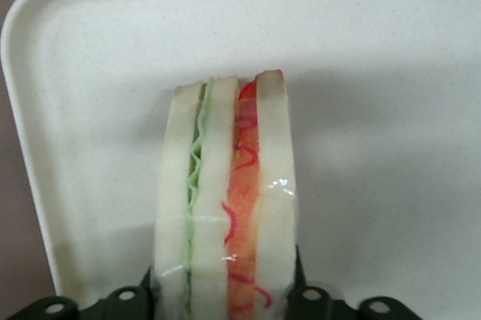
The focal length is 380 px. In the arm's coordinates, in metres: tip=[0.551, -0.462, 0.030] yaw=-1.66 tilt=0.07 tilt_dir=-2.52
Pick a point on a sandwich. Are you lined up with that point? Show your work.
Sandwich: pixel (228, 212)
Going straight down, the gripper lands at: (233, 231)
Gap right in the picture ≈ 0.001 m
Gap up in the picture ≈ 0.041 m
Picture right, in the arm's axes = (cos(yaw), sin(yaw)) = (cos(-1.66), sin(-1.66)) = (-0.089, -0.996)
Picture up, in the arm's axes = (-sin(yaw), cos(yaw)) = (0.996, -0.089)
Move = gap right * picture right + gap up * picture up = 0.001 * (-0.089, -0.996) + 0.041 * (0.996, -0.089) = (0.041, -0.005) m
Goal = tip + move = (0.551, -0.462) + (0.041, -0.005) = (0.592, -0.467) m
Distance to move = sqrt(0.041^2 + (-0.005)^2) = 0.041 m
Lined up (within 0.02 m)? 0.041 >= 0.02, so no
